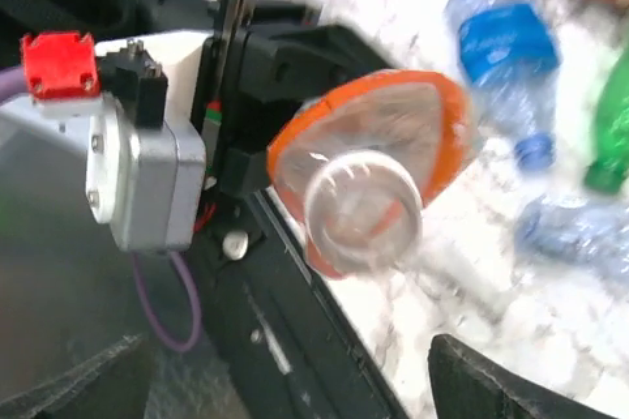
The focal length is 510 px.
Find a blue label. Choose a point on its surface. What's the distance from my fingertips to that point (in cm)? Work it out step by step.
Where the fingertips would meet: at (289, 346), depth: about 14.9 cm
Blue label: at (504, 34), depth: about 45.8 cm
Ahead = object depth - fingertip depth = 45.8 - 14.9 = 30.9 cm
Right of the fingertips: about 18.2 cm
Down from the fingertips: about -24.0 cm
Total distance = sqrt(ahead^2 + right^2 + down^2) = sqrt(30.9^2 + 18.2^2 + (-24.0)^2) = 43.2 cm
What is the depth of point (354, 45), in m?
0.246
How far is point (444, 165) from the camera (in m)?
0.166
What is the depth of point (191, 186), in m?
0.160
